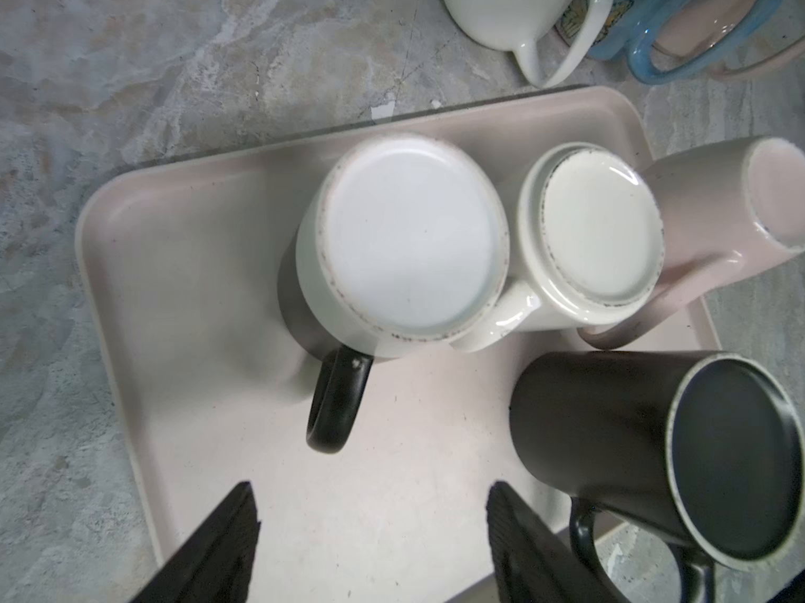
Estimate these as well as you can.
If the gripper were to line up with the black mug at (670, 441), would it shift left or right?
Right.

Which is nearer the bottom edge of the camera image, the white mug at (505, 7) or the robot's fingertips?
The robot's fingertips.

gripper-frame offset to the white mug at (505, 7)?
Right: 0.091 m / up: 0.142 m / forward: 0.221 m.

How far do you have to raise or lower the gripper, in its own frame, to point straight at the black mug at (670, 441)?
Down: 0.021 m.

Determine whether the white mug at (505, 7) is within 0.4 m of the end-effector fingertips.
Yes.

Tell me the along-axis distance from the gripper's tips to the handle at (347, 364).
0.055 m.

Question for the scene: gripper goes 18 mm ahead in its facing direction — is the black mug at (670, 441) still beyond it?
Yes.

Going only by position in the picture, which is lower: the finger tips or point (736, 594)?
Point (736, 594).

